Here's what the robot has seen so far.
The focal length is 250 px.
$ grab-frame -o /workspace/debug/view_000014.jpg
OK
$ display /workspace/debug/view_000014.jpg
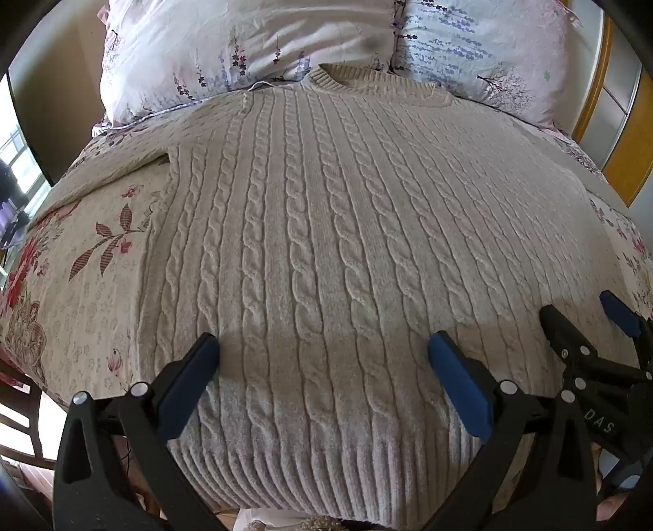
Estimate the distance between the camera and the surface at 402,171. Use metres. around 0.175 m
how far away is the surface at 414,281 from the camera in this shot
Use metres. around 0.123 m
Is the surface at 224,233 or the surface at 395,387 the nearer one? the surface at 395,387
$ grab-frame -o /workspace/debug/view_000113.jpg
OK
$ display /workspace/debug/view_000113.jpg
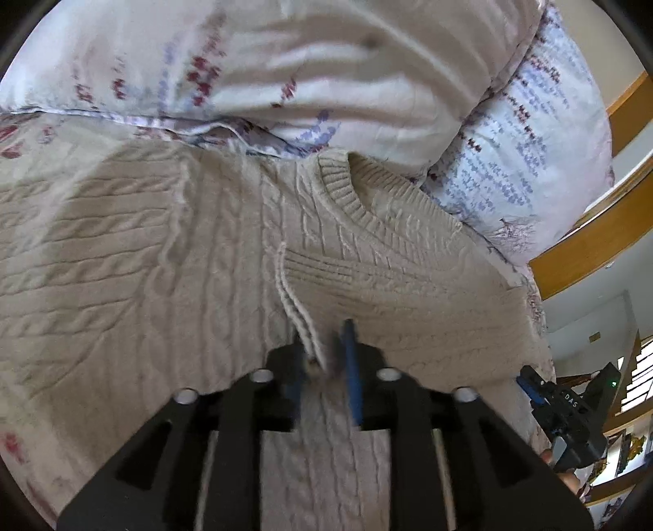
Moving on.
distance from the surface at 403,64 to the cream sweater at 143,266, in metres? around 0.201 m
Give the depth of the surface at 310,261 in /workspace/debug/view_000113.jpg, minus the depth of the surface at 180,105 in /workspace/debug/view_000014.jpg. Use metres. -0.149 m
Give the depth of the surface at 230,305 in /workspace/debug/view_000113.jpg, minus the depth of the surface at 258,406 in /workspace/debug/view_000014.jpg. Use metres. 0.025 m
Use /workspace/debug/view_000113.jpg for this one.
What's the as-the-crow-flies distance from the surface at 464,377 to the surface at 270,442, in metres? around 0.170 m
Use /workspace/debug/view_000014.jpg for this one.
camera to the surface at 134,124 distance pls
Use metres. around 0.298 m
